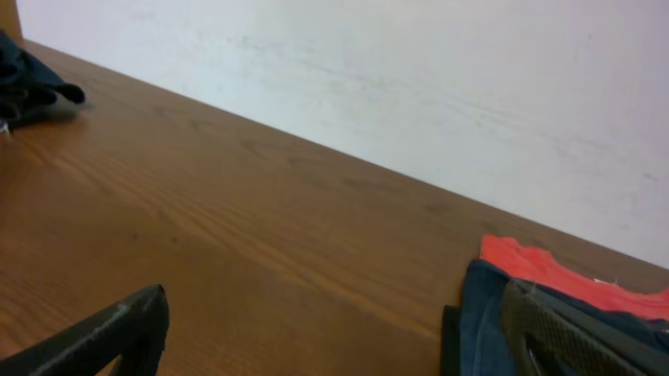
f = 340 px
real distance the spot at x=373, y=75 to the spot at x=573, y=227: 40.6 cm
nearer to lens (the spot at x=130, y=200 / the spot at x=529, y=125): The spot at x=130, y=200
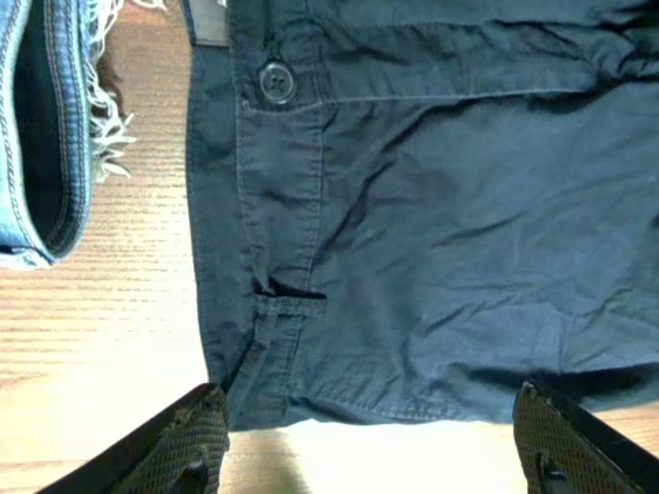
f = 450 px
real distance the spot at x=267, y=404 to the spot at x=471, y=115: 20.7 cm
nearer to lens (the spot at x=597, y=339 / the spot at x=422, y=148): The spot at x=422, y=148
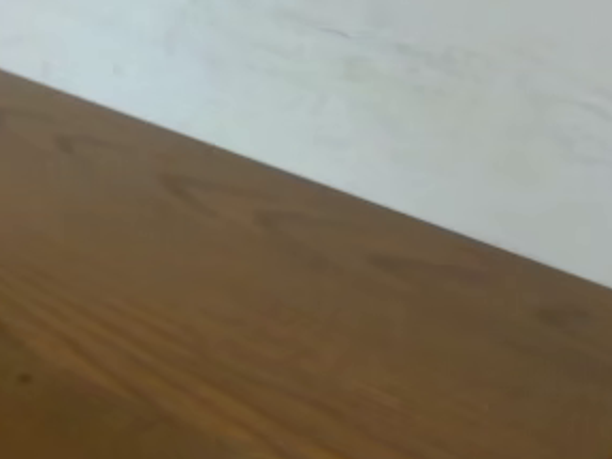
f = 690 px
real distance the spot at x=365, y=265 to the spot at x=92, y=406: 24.6 cm
nearer to lens (the spot at x=92, y=406 / the spot at x=404, y=308): The spot at x=92, y=406
